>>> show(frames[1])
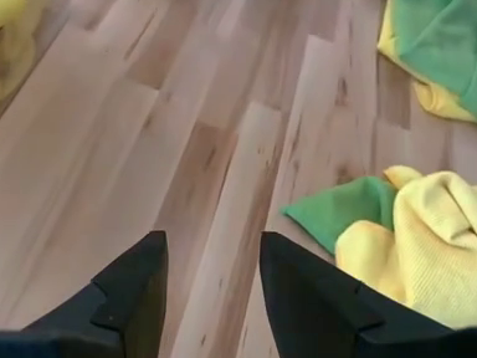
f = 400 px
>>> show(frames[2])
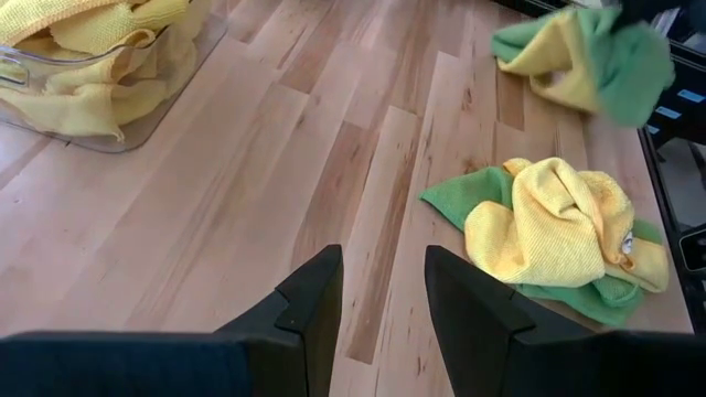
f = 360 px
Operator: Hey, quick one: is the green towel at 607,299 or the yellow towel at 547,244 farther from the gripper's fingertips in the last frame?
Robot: The green towel.
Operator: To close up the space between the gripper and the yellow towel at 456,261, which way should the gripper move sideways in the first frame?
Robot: Right.
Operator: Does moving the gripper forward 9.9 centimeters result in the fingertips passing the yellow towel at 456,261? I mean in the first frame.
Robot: No.
